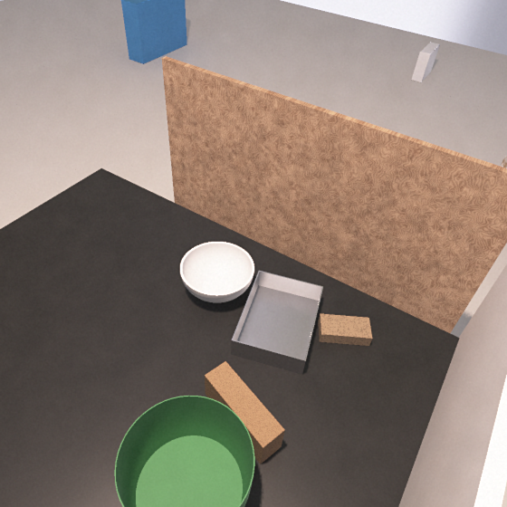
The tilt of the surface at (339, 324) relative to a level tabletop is 0°.
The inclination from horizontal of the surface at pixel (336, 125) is 90°.
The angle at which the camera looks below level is 44°.
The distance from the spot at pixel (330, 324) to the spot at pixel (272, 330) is 12.6 centimetres.
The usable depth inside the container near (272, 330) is 4.8 centimetres.
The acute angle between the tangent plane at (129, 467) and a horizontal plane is 83°.
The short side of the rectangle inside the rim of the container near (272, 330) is 14.6 centimetres.
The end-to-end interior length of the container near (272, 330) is 19.6 centimetres.
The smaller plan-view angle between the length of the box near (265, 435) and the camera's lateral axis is 51°.
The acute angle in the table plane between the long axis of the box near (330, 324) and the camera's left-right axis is 3°.
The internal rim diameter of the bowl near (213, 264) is 15.5 centimetres.
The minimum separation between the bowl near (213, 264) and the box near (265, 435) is 15.8 centimetres.
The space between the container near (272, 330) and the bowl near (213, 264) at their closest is 0.7 centimetres.
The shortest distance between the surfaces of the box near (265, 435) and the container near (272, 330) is 5.9 centimetres.
